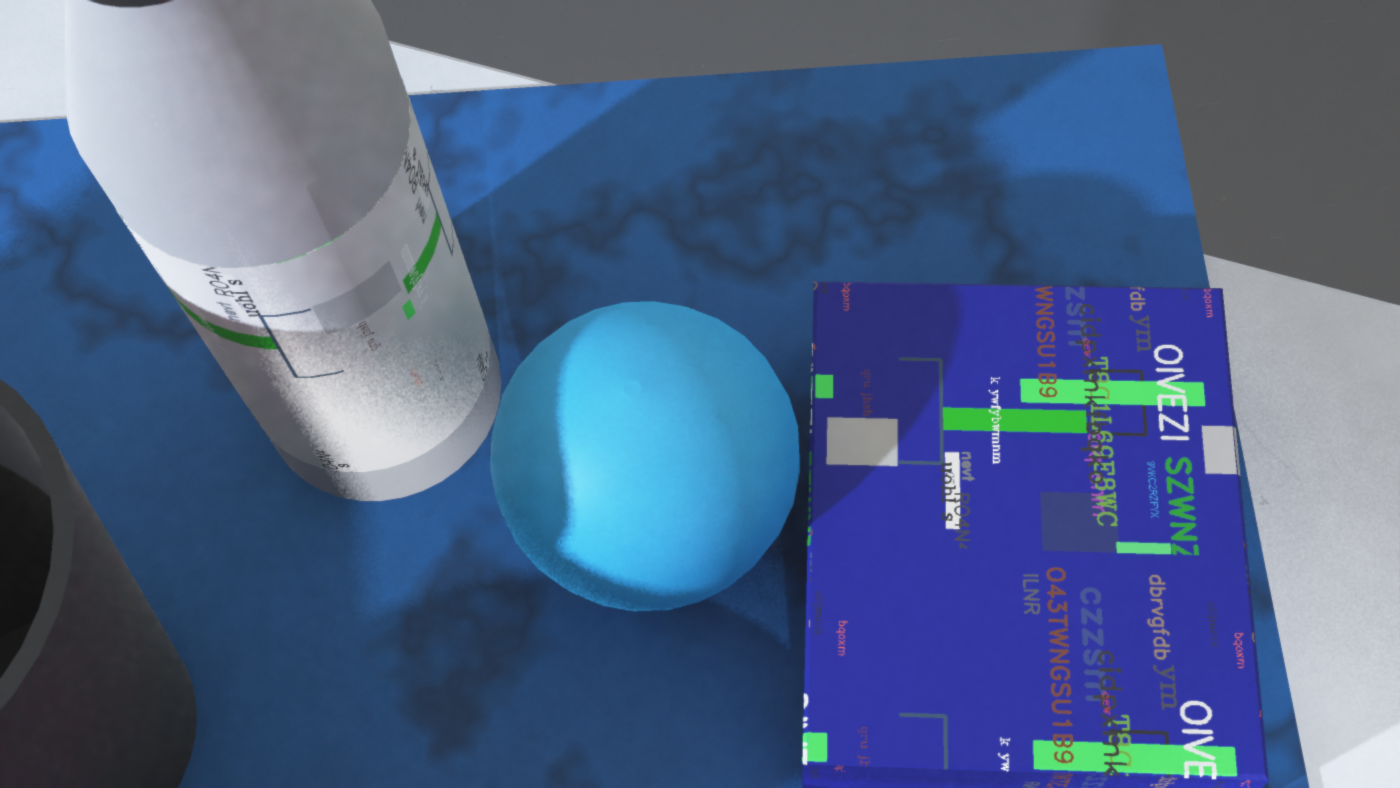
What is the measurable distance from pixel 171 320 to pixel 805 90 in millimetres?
147

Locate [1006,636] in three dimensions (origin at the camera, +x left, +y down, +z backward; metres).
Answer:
(-0.053, 0.042, -0.302)

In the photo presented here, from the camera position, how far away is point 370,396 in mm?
309

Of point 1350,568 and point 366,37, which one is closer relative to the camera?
point 366,37

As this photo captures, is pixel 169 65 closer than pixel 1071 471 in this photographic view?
Yes

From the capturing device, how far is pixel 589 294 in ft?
1.21

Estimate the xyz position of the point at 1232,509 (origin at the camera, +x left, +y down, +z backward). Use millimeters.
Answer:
(-95, 21, -310)

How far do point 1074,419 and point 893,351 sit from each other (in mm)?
36

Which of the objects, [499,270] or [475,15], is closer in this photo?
[499,270]

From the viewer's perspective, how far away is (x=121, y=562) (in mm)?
285

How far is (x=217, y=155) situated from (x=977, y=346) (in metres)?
0.15

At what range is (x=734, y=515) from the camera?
29.8 cm

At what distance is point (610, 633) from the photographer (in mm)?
334

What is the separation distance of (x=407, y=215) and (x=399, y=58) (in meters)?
0.13

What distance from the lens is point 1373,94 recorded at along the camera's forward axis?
136.9 cm

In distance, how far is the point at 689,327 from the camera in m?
0.30

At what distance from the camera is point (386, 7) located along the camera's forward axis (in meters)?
1.46

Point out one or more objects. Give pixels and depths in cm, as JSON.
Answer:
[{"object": "box", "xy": [1026, 541], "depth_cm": 31.0}]
